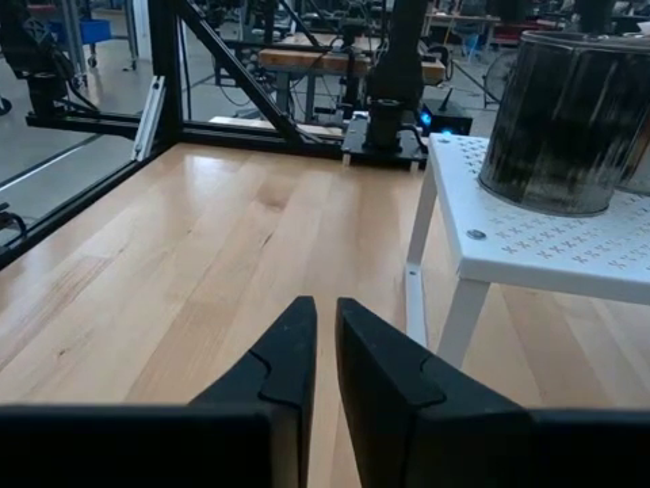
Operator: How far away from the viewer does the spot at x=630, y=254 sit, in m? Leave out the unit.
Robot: 0.229
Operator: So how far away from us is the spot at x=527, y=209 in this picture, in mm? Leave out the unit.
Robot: 268
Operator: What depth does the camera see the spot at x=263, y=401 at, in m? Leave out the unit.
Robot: 0.059
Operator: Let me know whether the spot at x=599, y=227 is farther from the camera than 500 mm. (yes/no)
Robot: No.
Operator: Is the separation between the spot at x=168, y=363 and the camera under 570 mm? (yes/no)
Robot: Yes.
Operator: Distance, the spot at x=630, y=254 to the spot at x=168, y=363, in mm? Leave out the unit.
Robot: 289
